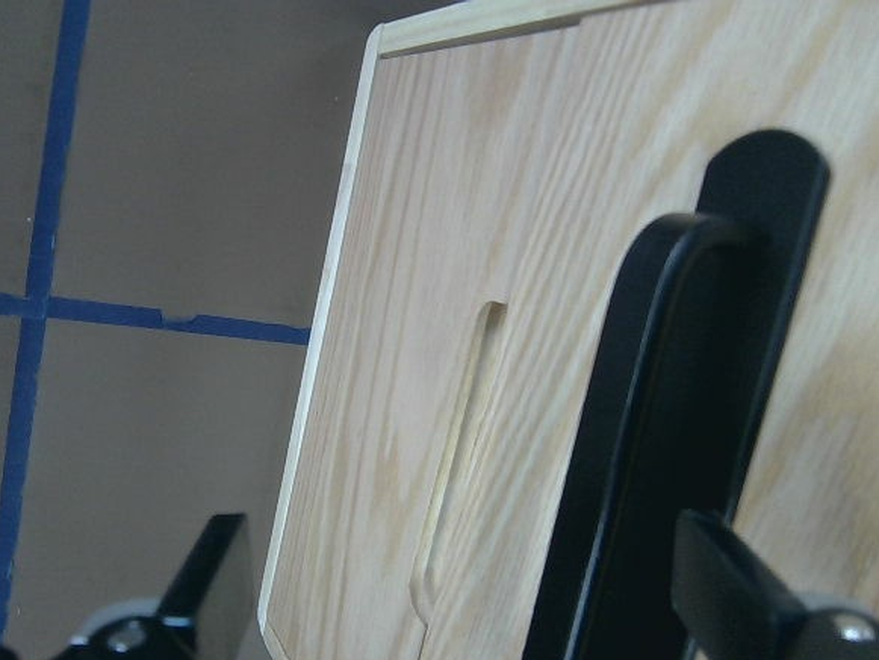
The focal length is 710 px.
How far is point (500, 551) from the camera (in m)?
0.221
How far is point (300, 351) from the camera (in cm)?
37.5
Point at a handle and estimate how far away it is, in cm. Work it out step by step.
Pixel: (702, 301)
Endpoints: (583, 409), (749, 456)
Apparent span = sqrt((749 - 583)^2 + (456 - 409)^2) = 173 px
Actual span: about 3.8 cm
Depth = focal length * actual span / apparent span = 710 * 3.8 / 173 = 15.6 cm
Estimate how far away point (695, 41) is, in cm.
17.4
